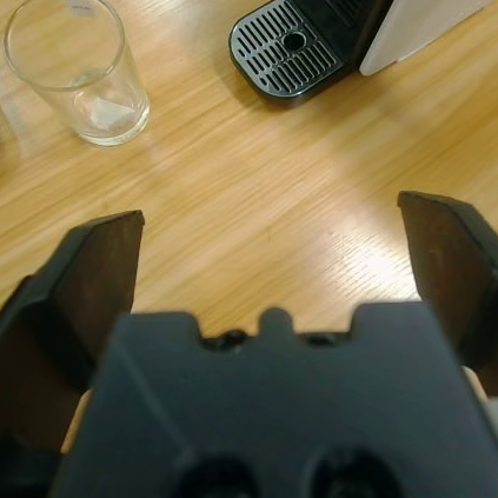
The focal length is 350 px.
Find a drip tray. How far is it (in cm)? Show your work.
Position in the image: (279, 53)
Edges: (249, 13), (312, 92)
Span in the image = sqrt((312 - 249)**2 + (92 - 13)**2) = 101 px
Real span ~ 8.6 cm
Depth = focal length * real span / span in the image = 350 * 8.6 / 101 = 29.8 cm
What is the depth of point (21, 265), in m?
0.264
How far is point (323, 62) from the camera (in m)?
0.294
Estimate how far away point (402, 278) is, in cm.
29.3
